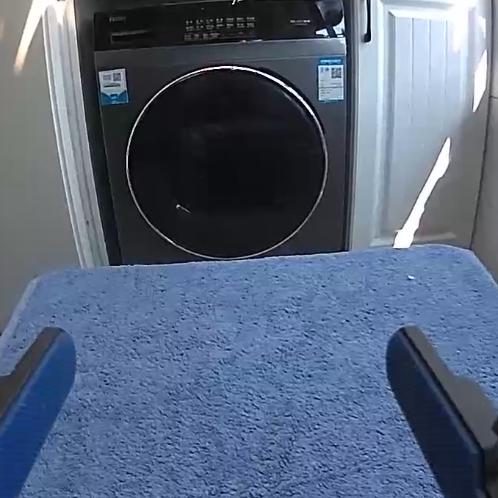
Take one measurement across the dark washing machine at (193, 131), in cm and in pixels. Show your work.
True size ≈ 59.4 cm
Edges: (103, 137), (348, 121)
Size in pixels = √((348 − 103)² + (137 − 121)²) = 246 px
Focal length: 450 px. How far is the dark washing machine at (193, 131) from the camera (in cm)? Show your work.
Depth = focal length × true size / size in pixels = 450 × 59.4 / 246 = 108.7 cm
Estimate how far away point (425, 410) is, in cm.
8.6
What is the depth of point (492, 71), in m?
1.042
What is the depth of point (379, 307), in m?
0.474
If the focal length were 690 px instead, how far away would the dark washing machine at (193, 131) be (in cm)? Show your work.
Depth = focal length × true size / size in pixels = 690 × 59.4 / 246 = 166.6 cm
